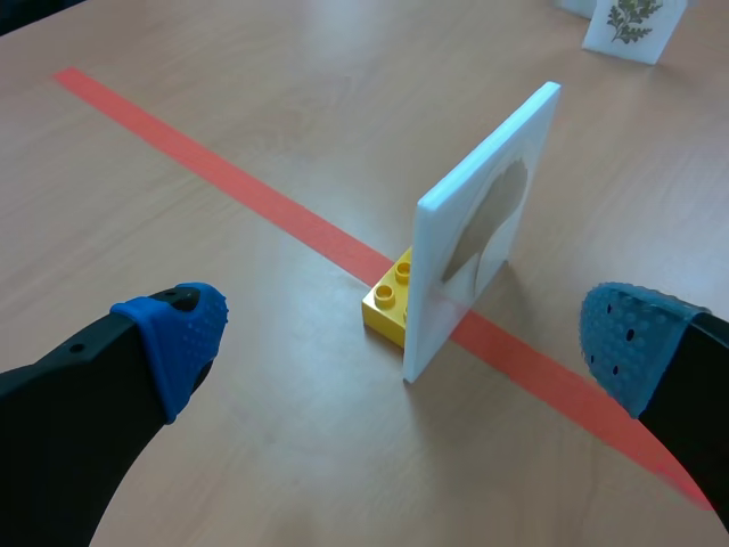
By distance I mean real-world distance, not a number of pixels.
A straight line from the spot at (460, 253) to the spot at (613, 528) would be 115 mm long.
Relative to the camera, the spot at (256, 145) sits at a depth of 281 mm.
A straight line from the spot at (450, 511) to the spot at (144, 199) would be 228 mm long.
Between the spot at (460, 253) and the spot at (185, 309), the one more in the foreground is the spot at (185, 309).
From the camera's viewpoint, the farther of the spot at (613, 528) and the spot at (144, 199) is the spot at (144, 199).
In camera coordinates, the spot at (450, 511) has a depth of 167 mm.
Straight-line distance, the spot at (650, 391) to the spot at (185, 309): 96 mm.
